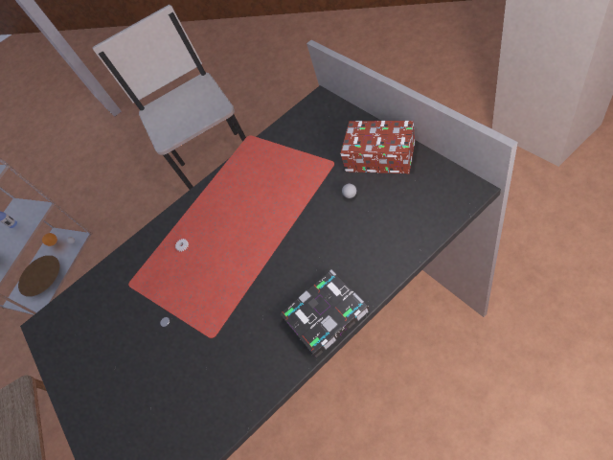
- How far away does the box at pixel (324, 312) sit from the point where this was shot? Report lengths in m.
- 1.05 metres.
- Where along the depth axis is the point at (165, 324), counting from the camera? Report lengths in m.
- 1.18 metres.
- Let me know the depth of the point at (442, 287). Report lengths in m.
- 1.94 metres.
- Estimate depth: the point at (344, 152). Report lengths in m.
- 1.23 metres.
